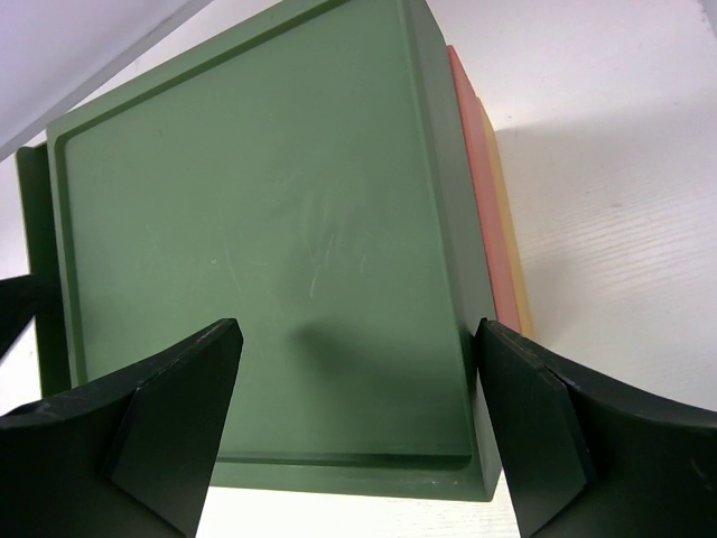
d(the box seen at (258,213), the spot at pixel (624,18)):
31 centimeters
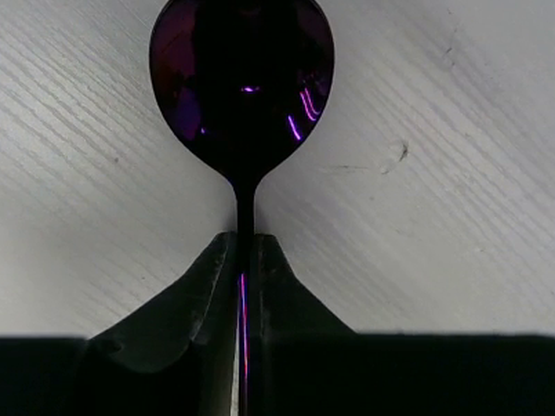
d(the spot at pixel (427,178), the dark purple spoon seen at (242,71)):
6 centimeters
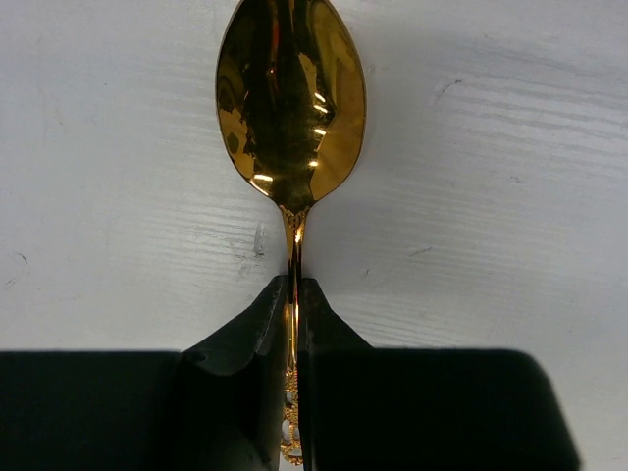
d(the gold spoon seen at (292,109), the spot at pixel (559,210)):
10 centimeters
